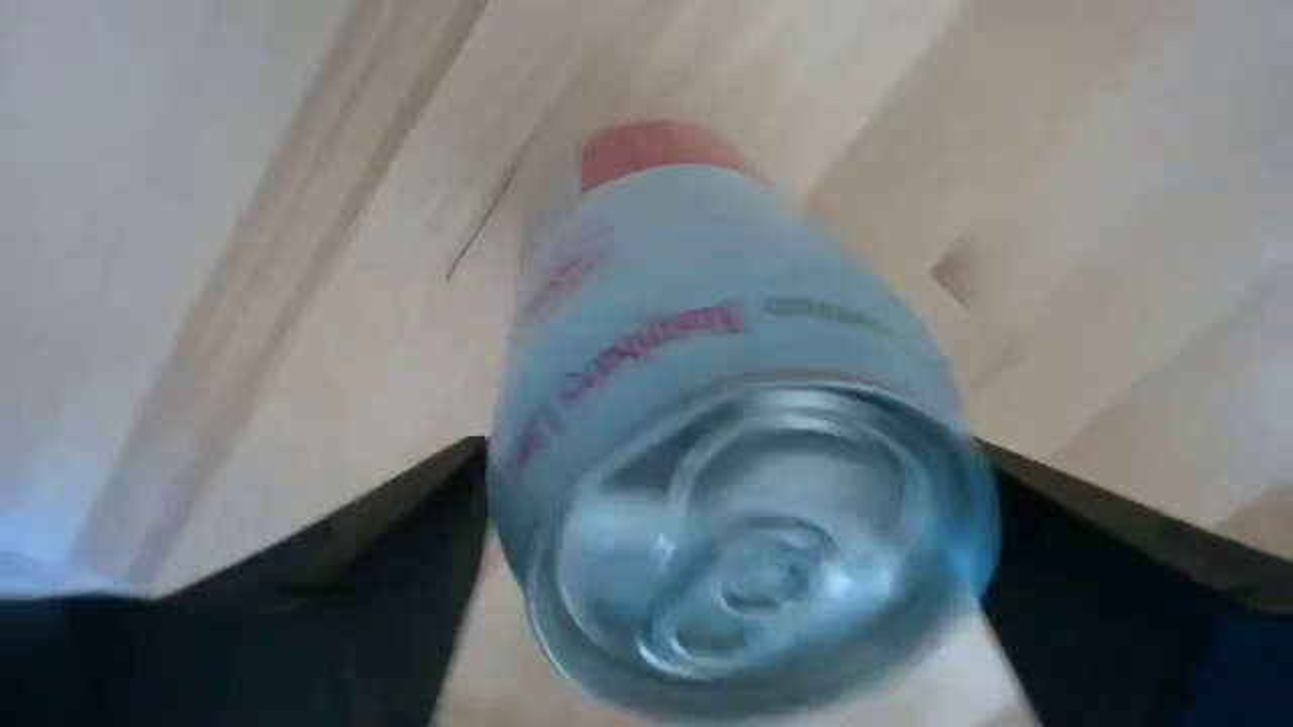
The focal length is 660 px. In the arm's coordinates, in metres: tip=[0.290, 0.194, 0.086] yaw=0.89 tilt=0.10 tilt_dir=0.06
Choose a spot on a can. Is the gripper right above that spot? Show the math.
Can: pixel (742, 495)
Going straight down, the gripper lands at: (705, 474)
Error right in the image: about 0.001 m
Error up in the image: about 0.012 m, after correcting for the viewing angle (in raw pixels, the point is below the landing spot)
Image right, in the arm's axes = (cos(yaw), sin(yaw)) = (cos(0.89), sin(0.89)) = (0.629, 0.777)
Image up, in the arm's axes = (-sin(yaw), cos(yaw)) = (-0.777, 0.629)
Move = error right * image right + error up * image up = 0.001 * (0.629, 0.777) + 0.012 * (-0.777, 0.629) = (-0.009, 0.008) m
Goal = tip + move = (0.290, 0.194) + (-0.009, 0.008) = (0.281, 0.202) m
Distance to move = sqrt((-0.009)^2 + 0.008^2) = 0.012 m
Lined up (within 0.02 m)? 0.012 < 0.02, so yes
